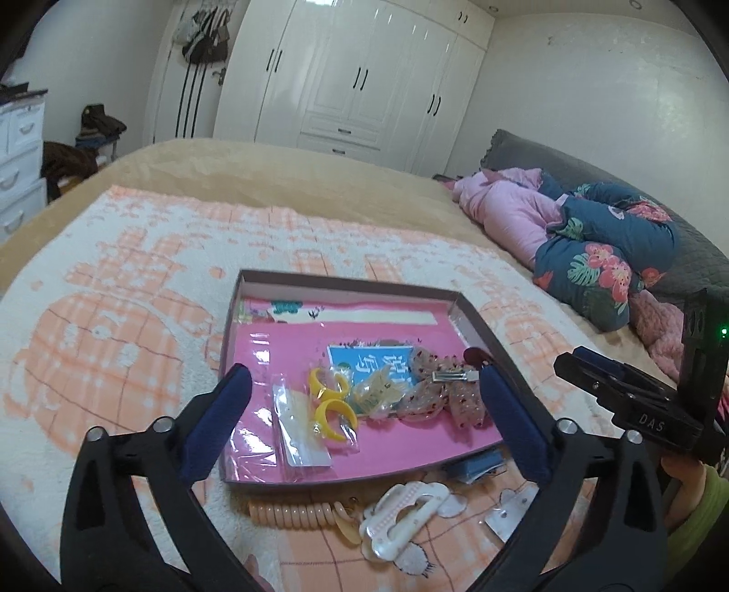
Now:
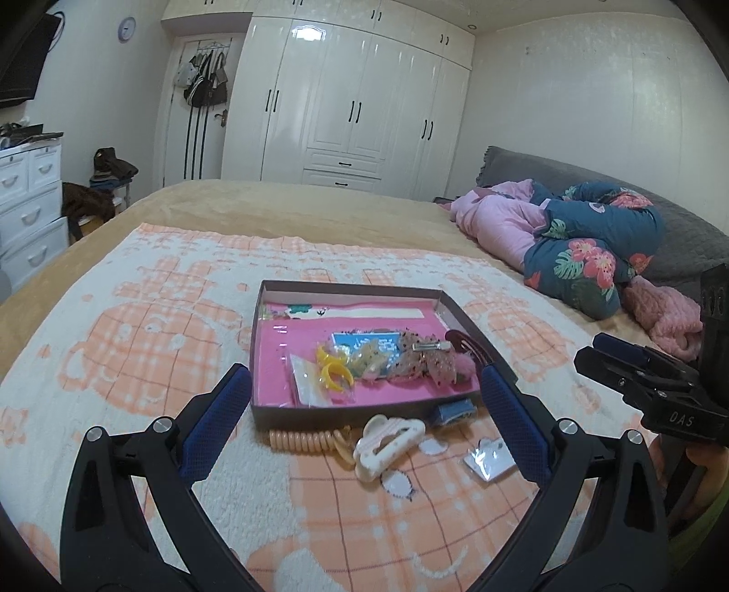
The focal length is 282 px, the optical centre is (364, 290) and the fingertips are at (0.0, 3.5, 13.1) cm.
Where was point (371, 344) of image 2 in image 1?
[381, 373]
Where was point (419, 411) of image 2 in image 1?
[441, 469]
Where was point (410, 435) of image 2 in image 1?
[433, 508]
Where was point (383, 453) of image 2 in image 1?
[399, 535]
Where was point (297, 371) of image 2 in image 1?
[282, 412]
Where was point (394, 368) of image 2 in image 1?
[408, 403]
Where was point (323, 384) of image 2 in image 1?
[318, 434]
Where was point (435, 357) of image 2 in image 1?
[461, 392]
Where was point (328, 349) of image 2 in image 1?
[324, 374]
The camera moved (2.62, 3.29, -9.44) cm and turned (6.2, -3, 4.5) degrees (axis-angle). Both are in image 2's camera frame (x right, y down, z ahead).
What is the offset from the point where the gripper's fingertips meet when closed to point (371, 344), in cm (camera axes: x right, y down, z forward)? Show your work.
Match in image 1: (381, 373)
Lens distortion: small
Without the rotation = (381, 373) rotated by (-6.2, 3, -4.5) degrees = (405, 406)
Disparity in y = 406 - 344 = 62 px
Pixels from centre = 406 - 290 = 116 px
Depth = (focal length * move down - pixels from centre * move ahead) / disparity = (282 * 3.29 - 116 * (-9.44)) / 62 = (927.78 - (-1095.04)) / 62 = 2022.82 / 62 = 32.6 cm
Right of the camera ~ 0.9 cm
Down from the camera ~ 6.4 cm
Offset = (right, down, depth) - fingertips = (0.9, 6.4, 32.6) - (0.0, 3.5, 13.1) = (0.9, 2.9, 19.5) cm
Would the fingertips close on that exact spot? no
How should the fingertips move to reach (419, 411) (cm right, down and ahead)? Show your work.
Match in image 1: (441, 469)
Lens distortion: too large to triangulate
Depth by eye ~ 25.9 cm
Right of the camera ~ 5.6 cm
Down from the camera ~ 12.2 cm
Offset = (right, down, depth) - fingertips = (5.6, 12.2, 25.9) - (0.0, 3.5, 13.1) = (5.6, 8.7, 12.8) cm
Would the fingertips close on that exact spot? no
